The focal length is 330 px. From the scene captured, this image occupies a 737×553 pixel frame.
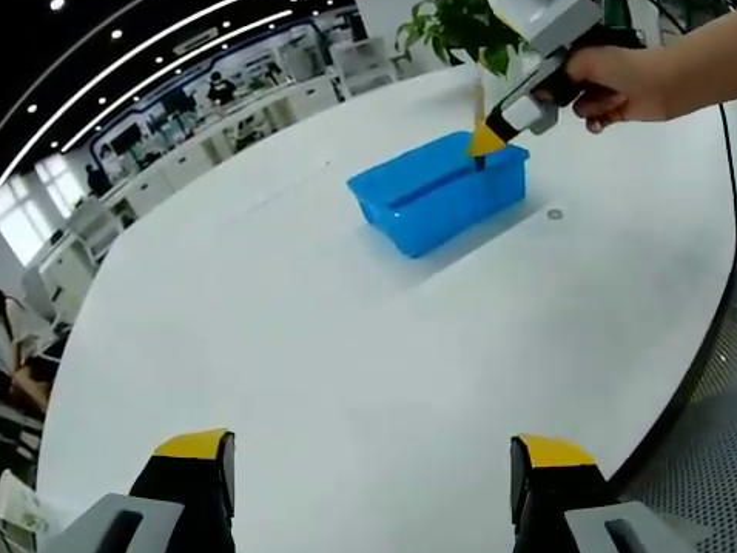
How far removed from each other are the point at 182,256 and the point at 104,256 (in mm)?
2586

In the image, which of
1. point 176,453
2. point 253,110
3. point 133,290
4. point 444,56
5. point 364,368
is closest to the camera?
point 176,453

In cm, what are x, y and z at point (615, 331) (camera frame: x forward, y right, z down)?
(17.8, 17.4, 3.9)

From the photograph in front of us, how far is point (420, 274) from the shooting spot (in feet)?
0.93

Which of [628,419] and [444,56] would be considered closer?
[628,419]

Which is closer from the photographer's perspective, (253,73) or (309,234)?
(309,234)

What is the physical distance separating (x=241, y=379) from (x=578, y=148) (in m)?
0.50

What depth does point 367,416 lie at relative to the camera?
20.2cm

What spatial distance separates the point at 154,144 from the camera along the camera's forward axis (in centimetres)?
408.7

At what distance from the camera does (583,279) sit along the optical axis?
0.720 feet

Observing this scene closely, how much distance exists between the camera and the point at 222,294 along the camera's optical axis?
1.196ft

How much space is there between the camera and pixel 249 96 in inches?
168.36

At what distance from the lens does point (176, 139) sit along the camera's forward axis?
419.3cm

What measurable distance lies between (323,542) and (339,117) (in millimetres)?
934

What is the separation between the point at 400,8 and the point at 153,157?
13.790 feet

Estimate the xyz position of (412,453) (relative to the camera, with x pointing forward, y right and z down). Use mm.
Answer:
(174, 26, 107)

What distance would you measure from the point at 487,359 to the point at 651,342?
125 millimetres

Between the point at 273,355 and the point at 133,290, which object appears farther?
the point at 133,290

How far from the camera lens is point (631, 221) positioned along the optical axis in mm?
243

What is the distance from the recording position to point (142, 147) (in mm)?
4017

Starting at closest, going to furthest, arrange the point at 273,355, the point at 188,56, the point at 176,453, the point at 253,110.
the point at 176,453
the point at 273,355
the point at 253,110
the point at 188,56

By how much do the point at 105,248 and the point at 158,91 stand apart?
3304 millimetres

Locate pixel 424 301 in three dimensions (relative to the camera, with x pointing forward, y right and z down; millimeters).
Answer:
(261, 46, 20)
